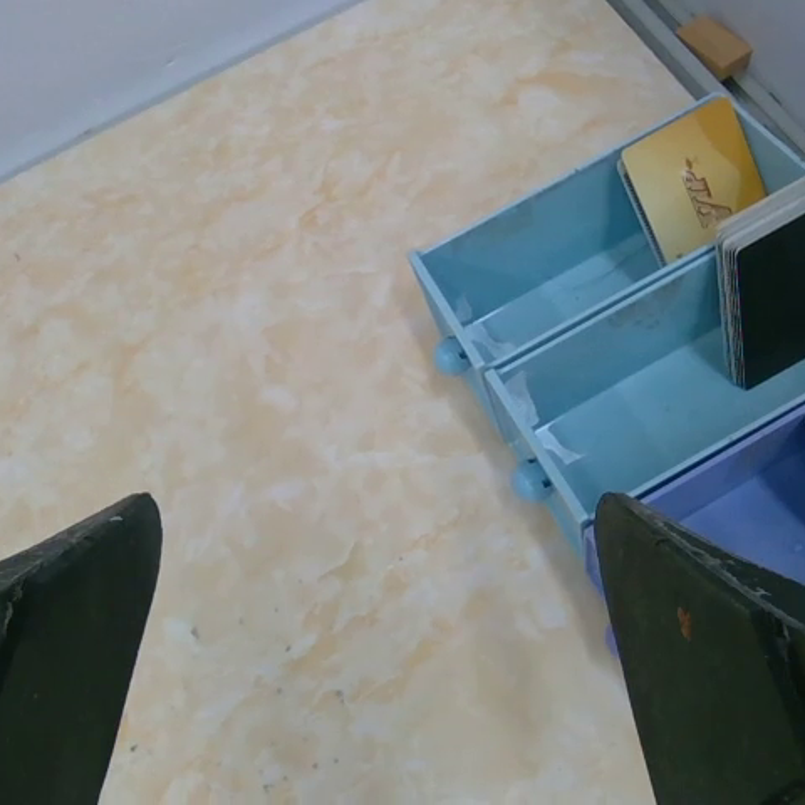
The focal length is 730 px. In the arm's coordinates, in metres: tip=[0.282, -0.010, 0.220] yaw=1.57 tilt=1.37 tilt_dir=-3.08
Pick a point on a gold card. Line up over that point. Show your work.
Gold card: at (690, 166)
Spot straight below the gripper: (511, 664)
Gap right in the picture ≈ 0.107 m
Gap up in the picture ≈ 0.202 m
Picture right, in the arm's axes = (cos(yaw), sin(yaw)) = (cos(1.57), sin(1.57)) = (0.001, 1.000)
Picture up, in the arm's axes = (-sin(yaw), cos(yaw)) = (-1.000, 0.001)
Move = gap right · picture right + gap up · picture up = 0.107 · (0.001, 1.000) + 0.202 · (-1.000, 0.001) = (-0.202, 0.107) m
Target = tip + move = (0.282, -0.010) + (-0.202, 0.107) = (0.080, 0.097) m
Distance to move = √((-0.202)² + 0.107²) = 0.229 m
Lined up already (within 0.02 m)? 0.229 ≥ 0.02, so no
